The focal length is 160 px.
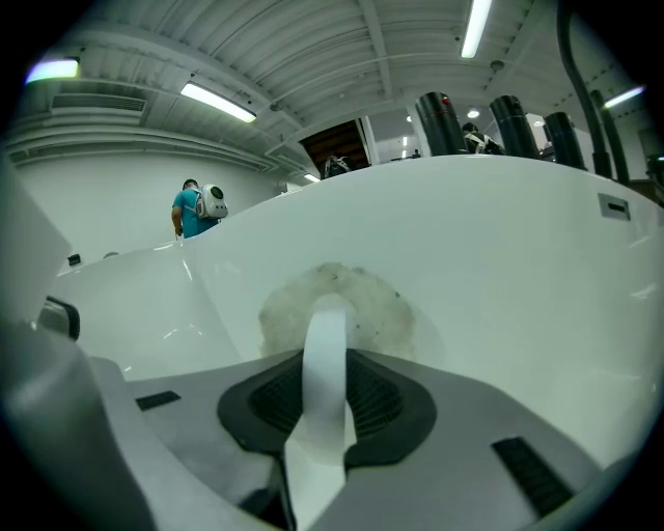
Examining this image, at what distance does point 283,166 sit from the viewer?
3470 millimetres

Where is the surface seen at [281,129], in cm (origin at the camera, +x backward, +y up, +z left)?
(-234.6, 271.7, 94.5)

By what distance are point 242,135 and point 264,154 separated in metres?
0.690

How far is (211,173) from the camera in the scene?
2.179 m

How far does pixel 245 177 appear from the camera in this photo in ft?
9.541

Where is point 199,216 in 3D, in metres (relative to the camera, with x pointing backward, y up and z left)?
(-1.364, 0.582, 1.428)

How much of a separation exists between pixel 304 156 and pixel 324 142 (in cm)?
68.4

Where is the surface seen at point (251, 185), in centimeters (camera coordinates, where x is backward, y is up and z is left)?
(-309.1, 192.6, 180.1)

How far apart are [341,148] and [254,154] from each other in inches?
73.10

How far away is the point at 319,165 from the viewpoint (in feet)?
11.029

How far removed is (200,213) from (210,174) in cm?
157.6

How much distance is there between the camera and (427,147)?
5.810ft

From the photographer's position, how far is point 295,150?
2.932 meters

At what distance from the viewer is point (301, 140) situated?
2641 mm

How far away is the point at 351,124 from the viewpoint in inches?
94.00

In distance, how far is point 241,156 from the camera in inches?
93.94

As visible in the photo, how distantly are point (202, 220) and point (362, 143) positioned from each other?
327.9 centimetres
